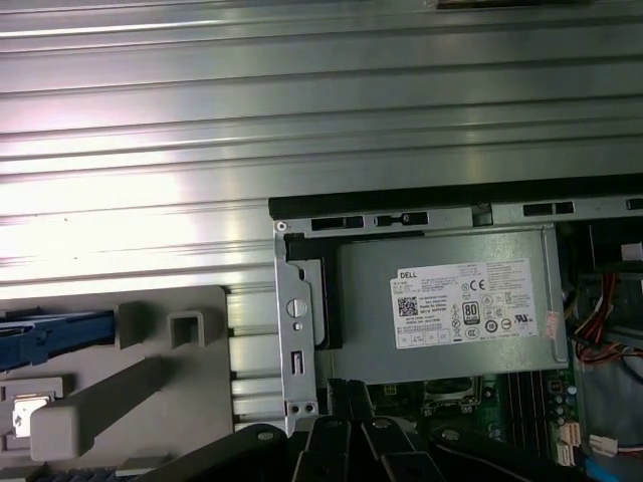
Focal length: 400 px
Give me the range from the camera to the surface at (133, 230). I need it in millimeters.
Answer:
372 mm
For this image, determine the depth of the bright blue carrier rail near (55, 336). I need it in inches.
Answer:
9.9 in
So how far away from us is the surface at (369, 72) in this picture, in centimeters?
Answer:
38.4 cm
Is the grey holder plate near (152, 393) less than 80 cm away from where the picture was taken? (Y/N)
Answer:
Y
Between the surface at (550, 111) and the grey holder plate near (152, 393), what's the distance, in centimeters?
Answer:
45.4 cm
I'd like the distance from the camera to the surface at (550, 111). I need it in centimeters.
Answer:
38.5 cm
